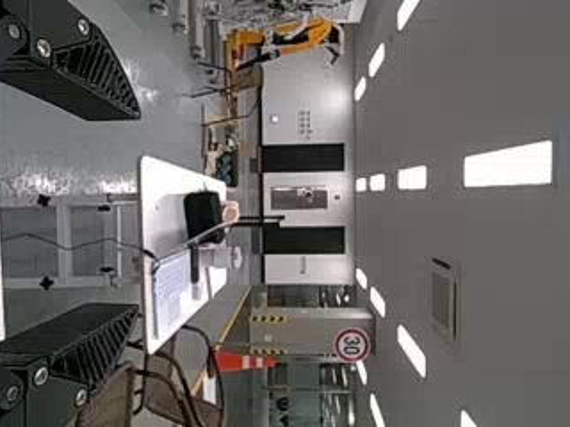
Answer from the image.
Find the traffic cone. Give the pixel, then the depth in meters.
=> (239, 362), 4.62 meters
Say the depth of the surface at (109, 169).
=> Its depth is about 2.31 meters.
